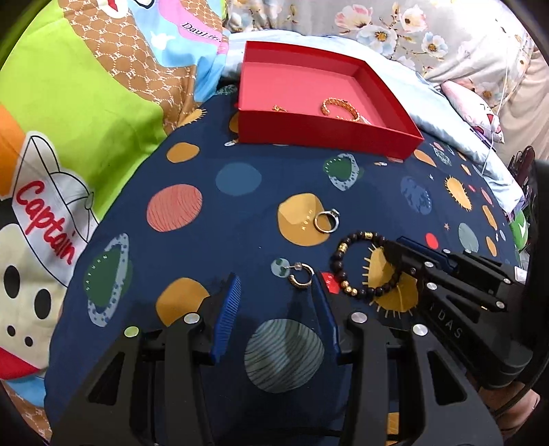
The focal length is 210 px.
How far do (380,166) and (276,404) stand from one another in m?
0.259

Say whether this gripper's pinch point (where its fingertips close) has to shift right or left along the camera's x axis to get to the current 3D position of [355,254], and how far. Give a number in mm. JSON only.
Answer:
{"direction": "right", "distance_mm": 65}

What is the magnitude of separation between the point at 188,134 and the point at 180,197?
0.106 m

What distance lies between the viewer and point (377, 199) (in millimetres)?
196

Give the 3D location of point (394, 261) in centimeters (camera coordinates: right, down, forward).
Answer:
(9.8, 3.1, 15.1)

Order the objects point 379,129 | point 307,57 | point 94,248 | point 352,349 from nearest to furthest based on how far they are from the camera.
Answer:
point 352,349 → point 94,248 → point 379,129 → point 307,57

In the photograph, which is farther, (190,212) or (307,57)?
(307,57)

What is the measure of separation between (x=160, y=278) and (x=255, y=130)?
167 millimetres

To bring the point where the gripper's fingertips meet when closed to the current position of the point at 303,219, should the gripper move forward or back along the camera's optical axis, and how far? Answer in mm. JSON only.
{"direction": "forward", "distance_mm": 39}

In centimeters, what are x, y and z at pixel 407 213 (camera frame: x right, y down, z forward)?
(14.2, -1.1, 19.4)

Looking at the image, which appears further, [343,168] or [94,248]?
[343,168]

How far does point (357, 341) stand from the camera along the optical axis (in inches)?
2.59

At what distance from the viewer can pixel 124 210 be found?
0.150 m

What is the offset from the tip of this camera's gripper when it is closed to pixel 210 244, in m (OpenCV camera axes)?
(-0.046, -0.020, 0.014)

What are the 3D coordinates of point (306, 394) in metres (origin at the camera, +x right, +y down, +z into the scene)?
(0.019, 0.102, 0.095)

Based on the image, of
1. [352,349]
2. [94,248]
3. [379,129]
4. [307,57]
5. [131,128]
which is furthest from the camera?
[307,57]

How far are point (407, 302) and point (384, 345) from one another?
4.34 inches

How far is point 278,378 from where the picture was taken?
0.325 ft

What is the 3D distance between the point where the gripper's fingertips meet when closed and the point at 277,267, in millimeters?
14

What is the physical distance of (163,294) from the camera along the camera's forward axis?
11.8 cm

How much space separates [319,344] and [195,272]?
9.3cm

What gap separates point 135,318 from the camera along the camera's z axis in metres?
0.104

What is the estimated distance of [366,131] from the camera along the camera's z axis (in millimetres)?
210

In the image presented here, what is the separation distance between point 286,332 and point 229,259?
0.062 meters

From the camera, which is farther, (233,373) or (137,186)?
(137,186)

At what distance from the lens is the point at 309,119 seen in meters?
0.195

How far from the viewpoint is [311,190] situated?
0.189m
